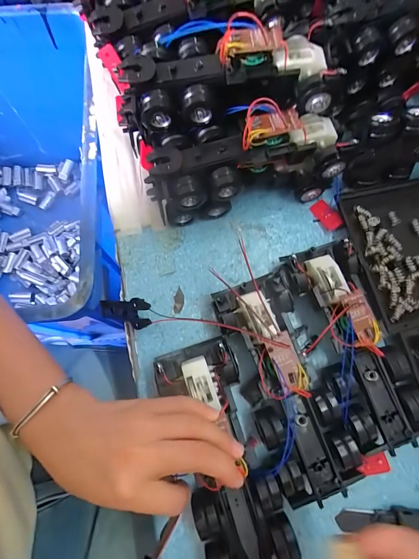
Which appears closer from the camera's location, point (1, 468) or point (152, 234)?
point (1, 468)

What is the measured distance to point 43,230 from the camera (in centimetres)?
73.9

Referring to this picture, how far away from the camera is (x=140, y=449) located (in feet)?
0.65

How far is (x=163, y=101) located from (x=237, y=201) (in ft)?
0.43

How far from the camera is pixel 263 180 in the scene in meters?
0.32

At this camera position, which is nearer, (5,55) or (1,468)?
(1,468)

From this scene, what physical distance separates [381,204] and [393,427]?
23.1 cm

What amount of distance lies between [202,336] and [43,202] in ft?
2.11

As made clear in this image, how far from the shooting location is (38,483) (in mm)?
298

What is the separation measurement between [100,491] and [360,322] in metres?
0.23

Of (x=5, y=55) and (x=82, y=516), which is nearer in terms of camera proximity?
(x=82, y=516)

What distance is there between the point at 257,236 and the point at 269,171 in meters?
0.07

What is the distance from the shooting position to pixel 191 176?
278 millimetres

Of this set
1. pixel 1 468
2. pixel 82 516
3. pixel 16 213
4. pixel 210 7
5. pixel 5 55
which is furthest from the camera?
pixel 16 213

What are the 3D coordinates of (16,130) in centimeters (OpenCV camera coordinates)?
(-43.0, -33.3, 66.7)

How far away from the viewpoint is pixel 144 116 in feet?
0.90

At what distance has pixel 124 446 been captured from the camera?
0.20 metres

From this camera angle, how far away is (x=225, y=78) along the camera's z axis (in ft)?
0.83

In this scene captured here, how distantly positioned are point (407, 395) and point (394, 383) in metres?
0.01

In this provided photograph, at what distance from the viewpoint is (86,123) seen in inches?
15.89

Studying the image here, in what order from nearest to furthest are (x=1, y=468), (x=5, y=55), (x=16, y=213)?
(x=1, y=468)
(x=5, y=55)
(x=16, y=213)

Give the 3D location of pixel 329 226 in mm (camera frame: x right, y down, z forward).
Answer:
(137, -60, 340)

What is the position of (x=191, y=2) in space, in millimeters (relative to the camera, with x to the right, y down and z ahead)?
(-17, -261, 282)
